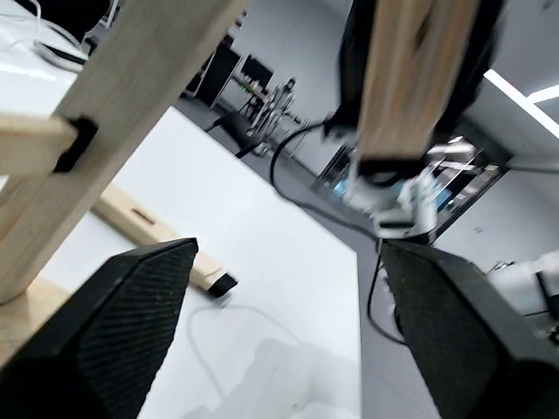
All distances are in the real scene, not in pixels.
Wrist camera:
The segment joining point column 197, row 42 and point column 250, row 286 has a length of 291 millimetres.
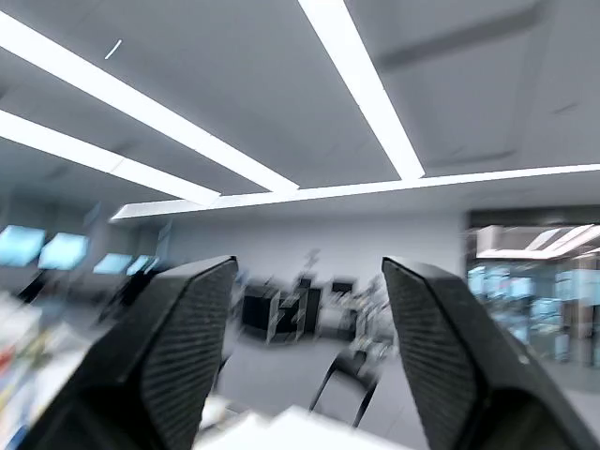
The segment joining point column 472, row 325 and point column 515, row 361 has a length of 10 millimetres.
